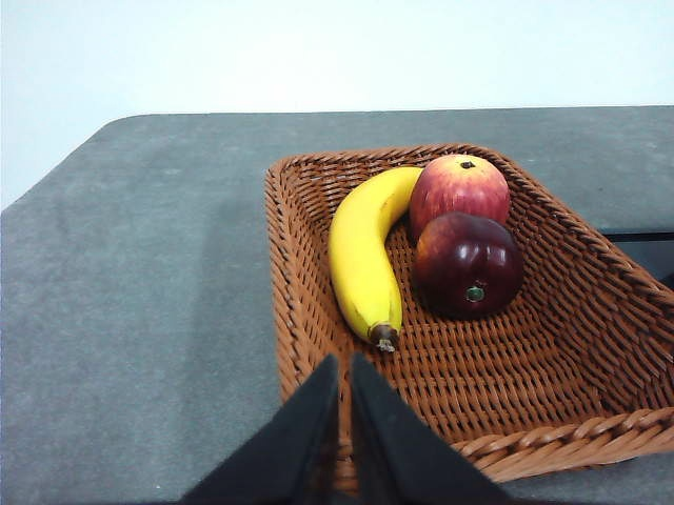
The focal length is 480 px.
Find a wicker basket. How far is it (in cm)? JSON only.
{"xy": [558, 383], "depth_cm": 25.6}
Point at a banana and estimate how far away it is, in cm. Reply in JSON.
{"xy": [365, 288], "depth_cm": 26.5}
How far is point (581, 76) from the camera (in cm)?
68.4
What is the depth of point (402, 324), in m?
0.29
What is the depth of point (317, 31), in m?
0.62
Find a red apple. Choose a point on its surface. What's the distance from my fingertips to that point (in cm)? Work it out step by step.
Where the fingertips would meet: pixel (348, 367), depth ~ 12.3 cm
Red apple: pixel (461, 183), depth ~ 31.8 cm
Ahead = object depth - fingertip depth = 31.8 - 12.3 = 19.5 cm
Right of the fingertips ~ 7.7 cm
Down from the fingertips ~ -7.6 cm
Total distance = sqrt(ahead**2 + right**2 + down**2) = sqrt(19.5**2 + 7.7**2 + (-7.6)**2) = 22.3 cm
